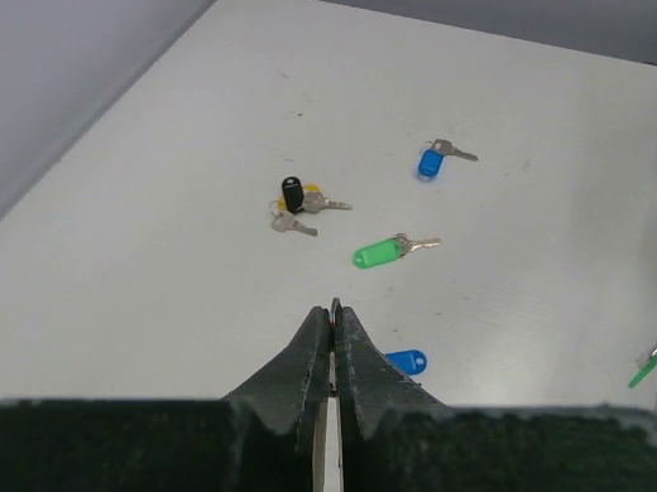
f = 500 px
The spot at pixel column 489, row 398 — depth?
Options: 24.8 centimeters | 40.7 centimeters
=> 40.7 centimeters
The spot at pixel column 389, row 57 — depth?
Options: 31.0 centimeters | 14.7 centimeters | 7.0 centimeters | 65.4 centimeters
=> 65.4 centimeters
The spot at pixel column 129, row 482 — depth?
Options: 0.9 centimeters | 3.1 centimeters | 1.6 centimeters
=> 3.1 centimeters
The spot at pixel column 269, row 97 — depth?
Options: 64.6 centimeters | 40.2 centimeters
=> 64.6 centimeters
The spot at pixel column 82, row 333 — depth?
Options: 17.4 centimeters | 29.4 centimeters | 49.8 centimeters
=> 49.8 centimeters
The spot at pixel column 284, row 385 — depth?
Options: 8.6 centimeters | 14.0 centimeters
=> 8.6 centimeters
